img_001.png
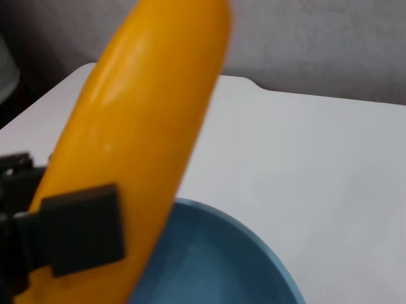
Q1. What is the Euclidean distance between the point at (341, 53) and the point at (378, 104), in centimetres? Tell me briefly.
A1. approx 8.1 centimeters

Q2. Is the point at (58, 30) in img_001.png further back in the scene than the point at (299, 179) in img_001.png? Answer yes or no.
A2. Yes.

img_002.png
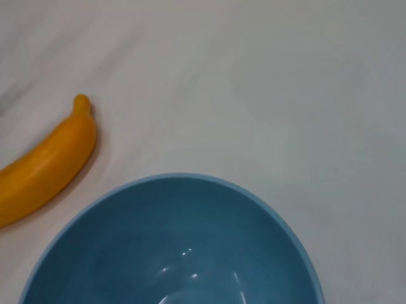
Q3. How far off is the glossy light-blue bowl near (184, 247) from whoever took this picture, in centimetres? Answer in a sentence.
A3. The depth is 24.4 centimeters.

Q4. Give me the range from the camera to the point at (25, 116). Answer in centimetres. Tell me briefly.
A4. Roughly 38.0 centimeters.

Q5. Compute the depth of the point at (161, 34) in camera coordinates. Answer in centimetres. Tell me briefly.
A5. Around 39.7 centimeters.

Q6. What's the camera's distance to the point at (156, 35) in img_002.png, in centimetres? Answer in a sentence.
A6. It's 39.9 centimeters away.

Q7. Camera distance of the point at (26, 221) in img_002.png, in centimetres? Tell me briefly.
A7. 31.0 centimeters, roughly.

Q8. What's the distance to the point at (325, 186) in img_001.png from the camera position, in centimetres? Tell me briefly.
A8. Maybe 39.5 centimeters.

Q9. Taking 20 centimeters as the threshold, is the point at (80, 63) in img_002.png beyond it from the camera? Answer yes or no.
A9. Yes.

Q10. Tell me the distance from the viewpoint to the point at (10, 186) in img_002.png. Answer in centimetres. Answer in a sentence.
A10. The camera is 29.1 centimeters from the point at (10, 186) in img_002.png.

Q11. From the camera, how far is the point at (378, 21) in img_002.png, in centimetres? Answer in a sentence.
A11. It's roughly 33.1 centimeters from the lens.

